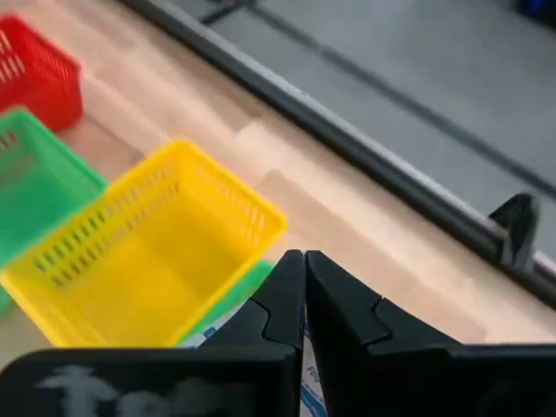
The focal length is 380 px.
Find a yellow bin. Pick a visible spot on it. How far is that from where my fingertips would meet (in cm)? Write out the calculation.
Where the fingertips would meet: at (313, 273), depth ≈ 10.9 cm
Yellow bin: at (127, 273), depth ≈ 29.1 cm
Forward = object depth − fingertip depth = 29.1 − 10.9 = 18.2 cm
Right of the fingertips ≈ -12.5 cm
Down from the fingertips ≈ 3.1 cm
Total distance = √(forward² + right² + down²) = √(18.2² + (-12.5)² + 3.1²) = 22.3 cm
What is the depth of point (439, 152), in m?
1.569
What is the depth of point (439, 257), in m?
0.325
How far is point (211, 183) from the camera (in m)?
0.299
